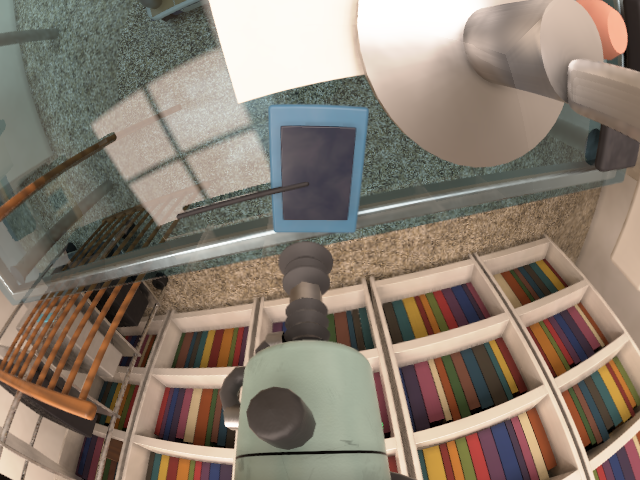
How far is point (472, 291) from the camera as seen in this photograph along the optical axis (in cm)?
140.6

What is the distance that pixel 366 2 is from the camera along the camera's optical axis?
0.696 feet

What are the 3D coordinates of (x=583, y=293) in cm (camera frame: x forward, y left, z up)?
(104.0, -151.8, -30.8)

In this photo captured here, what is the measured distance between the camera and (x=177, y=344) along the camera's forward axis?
1.538 m

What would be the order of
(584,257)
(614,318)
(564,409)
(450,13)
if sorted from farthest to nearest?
(584,257) → (614,318) → (564,409) → (450,13)

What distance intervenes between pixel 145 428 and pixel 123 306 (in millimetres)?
1051

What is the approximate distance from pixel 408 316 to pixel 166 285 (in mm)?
1436

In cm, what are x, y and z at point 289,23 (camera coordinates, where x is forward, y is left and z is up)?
(23.8, 3.4, 24.0)

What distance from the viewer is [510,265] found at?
143.1cm

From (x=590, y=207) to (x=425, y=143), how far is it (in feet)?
6.925

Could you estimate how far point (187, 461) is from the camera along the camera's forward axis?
0.905 m

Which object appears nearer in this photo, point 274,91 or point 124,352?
point 274,91

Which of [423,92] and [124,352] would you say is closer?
[423,92]

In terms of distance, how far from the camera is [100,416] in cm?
109.4

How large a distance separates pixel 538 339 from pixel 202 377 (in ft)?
5.693

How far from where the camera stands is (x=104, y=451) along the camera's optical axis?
2.012 feet

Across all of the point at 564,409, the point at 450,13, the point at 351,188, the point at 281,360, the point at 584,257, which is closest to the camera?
the point at 281,360

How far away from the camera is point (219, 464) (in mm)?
896

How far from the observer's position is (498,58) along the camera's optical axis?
0.598 feet

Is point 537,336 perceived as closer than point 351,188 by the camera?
No

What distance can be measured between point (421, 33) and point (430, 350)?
122.1 centimetres

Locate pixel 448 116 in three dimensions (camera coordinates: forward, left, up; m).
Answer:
(0.284, -0.155, 0.149)

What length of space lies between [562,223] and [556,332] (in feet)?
2.708
